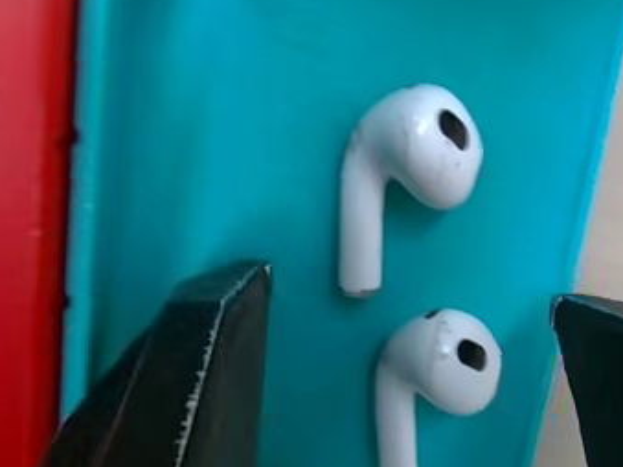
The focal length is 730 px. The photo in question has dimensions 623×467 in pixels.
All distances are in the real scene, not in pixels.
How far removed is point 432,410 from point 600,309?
32 millimetres

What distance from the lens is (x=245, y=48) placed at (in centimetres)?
9.2

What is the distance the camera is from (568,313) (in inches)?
3.89

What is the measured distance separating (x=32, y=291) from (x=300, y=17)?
0.05 meters

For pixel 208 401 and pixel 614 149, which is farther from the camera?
pixel 614 149

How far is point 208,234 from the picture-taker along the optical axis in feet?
0.32

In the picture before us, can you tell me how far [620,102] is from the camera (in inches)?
4.42

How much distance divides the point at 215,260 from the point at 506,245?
4.3 centimetres

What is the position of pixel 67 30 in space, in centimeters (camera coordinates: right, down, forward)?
(-2.6, -2.1, 7.9)

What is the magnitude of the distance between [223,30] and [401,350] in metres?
0.05

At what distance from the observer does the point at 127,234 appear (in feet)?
0.31

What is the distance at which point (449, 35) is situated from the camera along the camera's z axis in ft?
0.32

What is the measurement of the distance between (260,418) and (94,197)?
0.135 ft

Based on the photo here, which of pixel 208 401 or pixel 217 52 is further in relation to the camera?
pixel 217 52

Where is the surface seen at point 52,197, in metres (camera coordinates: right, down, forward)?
(-0.029, -0.004, 0.084)

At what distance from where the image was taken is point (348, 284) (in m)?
0.10

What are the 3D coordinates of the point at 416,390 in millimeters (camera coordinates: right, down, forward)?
(15, 23, 103)

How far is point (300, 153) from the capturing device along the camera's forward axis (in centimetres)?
9.7

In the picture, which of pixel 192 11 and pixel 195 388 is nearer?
pixel 195 388

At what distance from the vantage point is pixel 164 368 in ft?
0.23
